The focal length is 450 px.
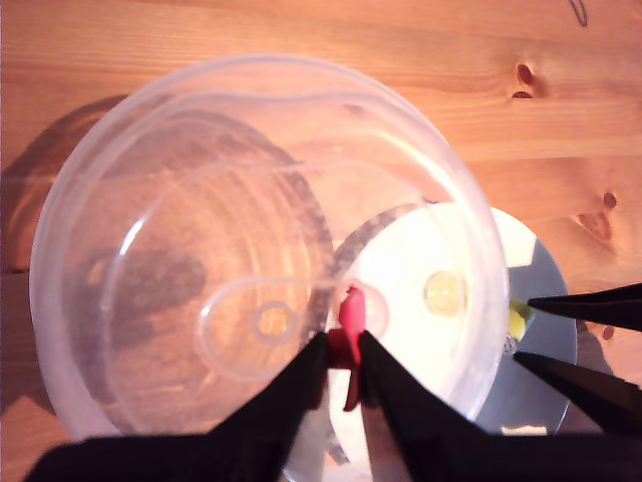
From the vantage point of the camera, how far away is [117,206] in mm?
236

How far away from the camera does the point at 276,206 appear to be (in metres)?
0.275

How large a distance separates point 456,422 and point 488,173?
0.286 meters

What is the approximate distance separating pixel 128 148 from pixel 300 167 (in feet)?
0.317

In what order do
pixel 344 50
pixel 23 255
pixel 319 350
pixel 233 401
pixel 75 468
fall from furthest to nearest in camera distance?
pixel 344 50
pixel 233 401
pixel 23 255
pixel 319 350
pixel 75 468

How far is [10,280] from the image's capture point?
22.4 centimetres

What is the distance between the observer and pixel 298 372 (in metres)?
0.105

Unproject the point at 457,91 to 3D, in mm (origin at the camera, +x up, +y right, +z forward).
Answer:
(115, 91, 329)

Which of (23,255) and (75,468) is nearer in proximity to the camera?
(75,468)

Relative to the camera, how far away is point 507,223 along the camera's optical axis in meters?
0.320

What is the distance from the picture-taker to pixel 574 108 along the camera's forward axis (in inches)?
14.65

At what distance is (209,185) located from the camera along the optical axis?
0.846 ft

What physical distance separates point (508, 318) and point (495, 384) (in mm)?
49

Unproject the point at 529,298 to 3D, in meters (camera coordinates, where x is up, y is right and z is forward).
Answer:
(-0.036, 0.144, 0.333)

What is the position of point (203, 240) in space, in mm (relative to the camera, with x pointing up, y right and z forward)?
(5, -73, 255)

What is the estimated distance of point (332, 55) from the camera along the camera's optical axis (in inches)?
11.53

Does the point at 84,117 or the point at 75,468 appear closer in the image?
the point at 75,468

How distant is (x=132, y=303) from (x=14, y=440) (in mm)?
85

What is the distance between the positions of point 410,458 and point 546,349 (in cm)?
30.5

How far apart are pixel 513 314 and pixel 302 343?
0.152m

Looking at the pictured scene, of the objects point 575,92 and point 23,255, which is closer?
point 23,255

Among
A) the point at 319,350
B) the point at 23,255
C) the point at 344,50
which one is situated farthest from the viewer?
the point at 344,50

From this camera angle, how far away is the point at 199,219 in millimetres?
255
